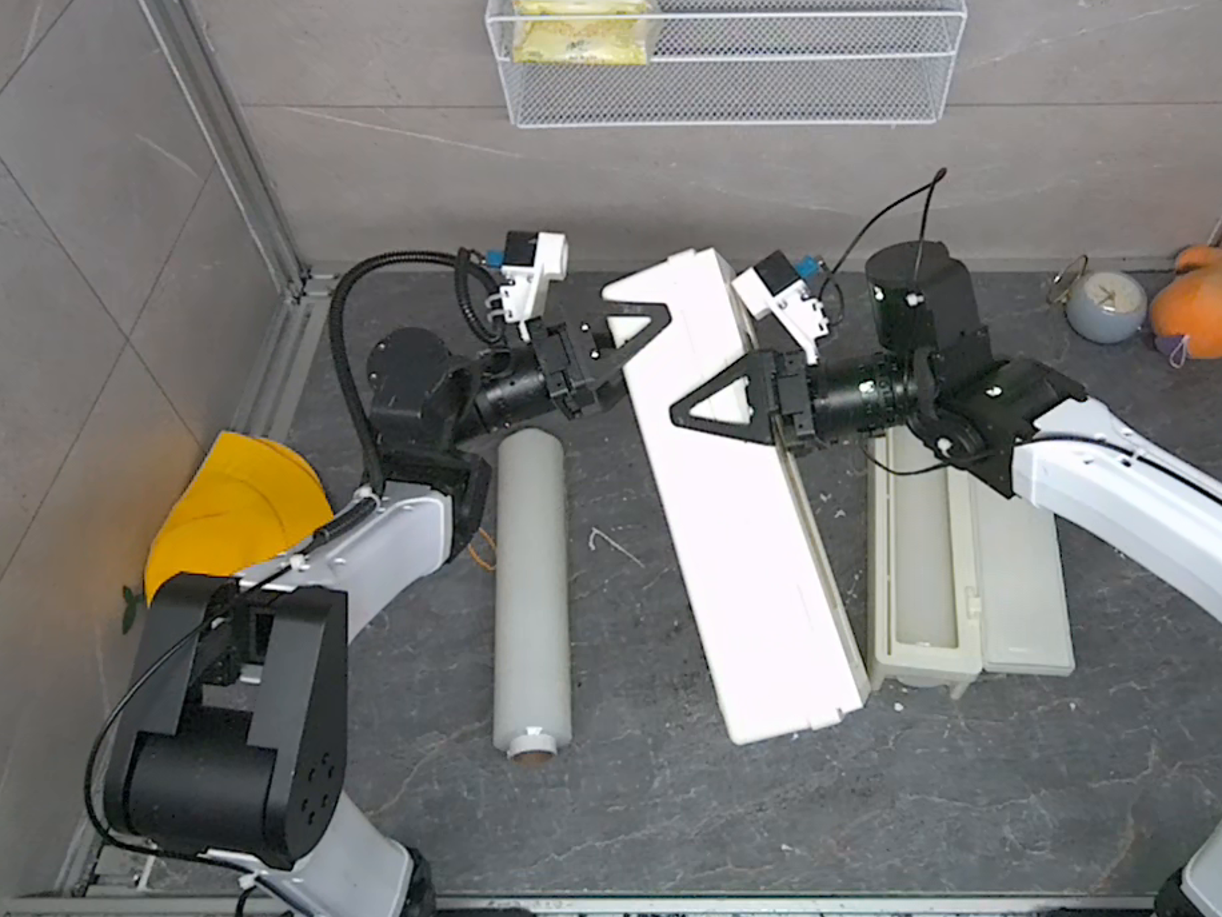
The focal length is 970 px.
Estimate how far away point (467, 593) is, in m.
0.957
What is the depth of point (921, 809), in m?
0.826
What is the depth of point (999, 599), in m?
0.861
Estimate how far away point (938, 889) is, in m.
0.790
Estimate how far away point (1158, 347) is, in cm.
110.8
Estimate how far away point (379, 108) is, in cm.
109.3
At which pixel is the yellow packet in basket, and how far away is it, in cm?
(600, 19), 88.3 cm
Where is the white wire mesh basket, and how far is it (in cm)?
(631, 38), 87.8 cm
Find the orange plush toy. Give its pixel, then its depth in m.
(1217, 302), 1.090 m
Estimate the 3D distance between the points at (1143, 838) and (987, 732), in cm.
14.4
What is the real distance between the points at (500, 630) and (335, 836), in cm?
32.8
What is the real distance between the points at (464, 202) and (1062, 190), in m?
0.726
